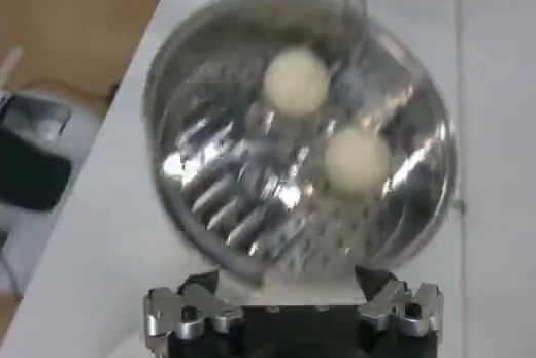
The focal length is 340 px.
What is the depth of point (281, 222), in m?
0.342
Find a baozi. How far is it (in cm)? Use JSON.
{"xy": [296, 78], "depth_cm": 35.3}
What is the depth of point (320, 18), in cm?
37.0
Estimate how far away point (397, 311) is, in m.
0.130
